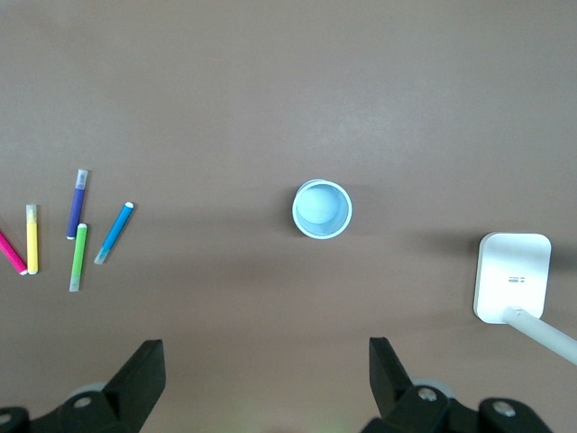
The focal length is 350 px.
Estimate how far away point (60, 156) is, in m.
0.630
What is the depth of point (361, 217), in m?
0.630
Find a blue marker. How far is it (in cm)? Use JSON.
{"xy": [117, 227], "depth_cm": 63.5}
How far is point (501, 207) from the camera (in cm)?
62.0
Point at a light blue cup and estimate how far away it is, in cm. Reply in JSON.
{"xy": [321, 207], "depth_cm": 62.5}
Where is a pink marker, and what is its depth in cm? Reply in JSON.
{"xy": [6, 248], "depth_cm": 64.8}
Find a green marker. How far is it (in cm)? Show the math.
Position in the image: (83, 229)
Edges: (73, 292), (83, 223)
Span in the image = sqrt((83 - 73)**2 + (292 - 223)**2) = 70 px
Real span ~ 13.6 cm
Distance from the camera = focal length * real span / span in the image = 350 * 13.6 / 70 = 68.0 cm
